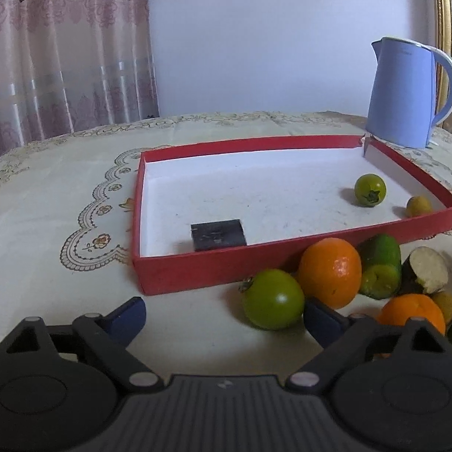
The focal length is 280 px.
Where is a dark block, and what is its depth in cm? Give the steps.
Location: (218, 234)
Edge pixels: (191, 238), (243, 231)
Apparent size = √((243 - 191)² + (238 - 231)²) = 52 px
Actual size ≈ 3.3 cm
Depth = focal length · actual size / apparent size = 280 · 3.3 / 52 = 17.8 cm
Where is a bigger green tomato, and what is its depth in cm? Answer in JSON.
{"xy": [273, 299], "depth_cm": 13.9}
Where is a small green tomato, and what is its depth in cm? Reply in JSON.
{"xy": [371, 190], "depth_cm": 24.0}
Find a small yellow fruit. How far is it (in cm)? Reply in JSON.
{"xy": [419, 205], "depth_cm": 21.9}
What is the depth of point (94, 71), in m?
0.85
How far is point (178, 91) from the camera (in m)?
1.15
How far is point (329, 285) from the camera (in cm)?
14.3
